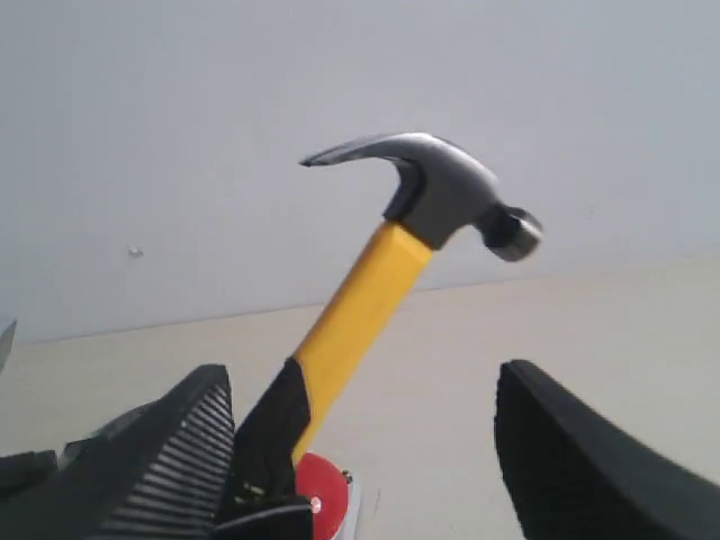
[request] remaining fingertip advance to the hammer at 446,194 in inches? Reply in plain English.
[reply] About 6.4 inches.
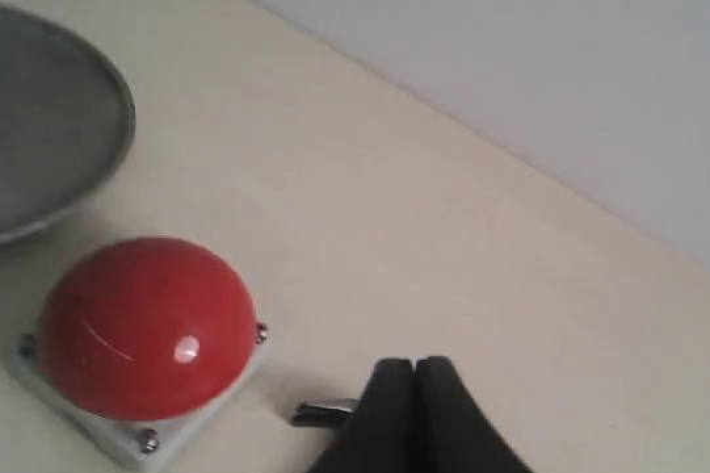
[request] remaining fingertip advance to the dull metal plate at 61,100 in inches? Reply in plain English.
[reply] About 13.1 inches.
